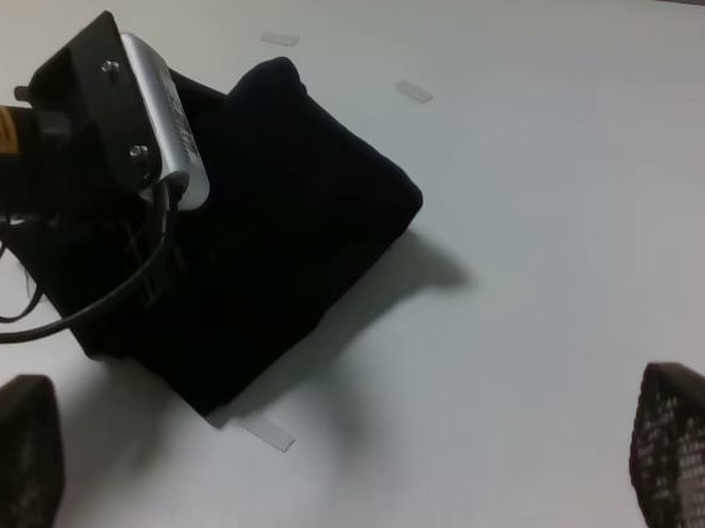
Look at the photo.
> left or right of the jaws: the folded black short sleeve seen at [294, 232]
left
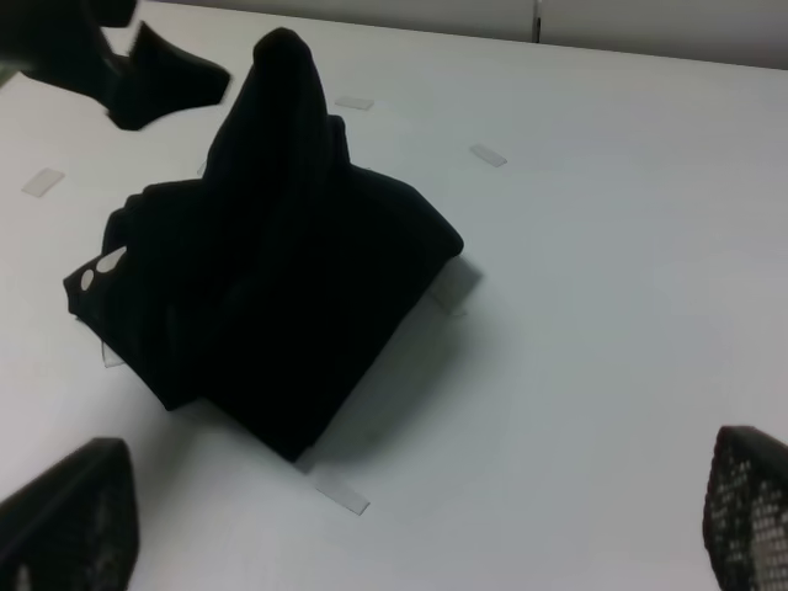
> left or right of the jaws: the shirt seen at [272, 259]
left
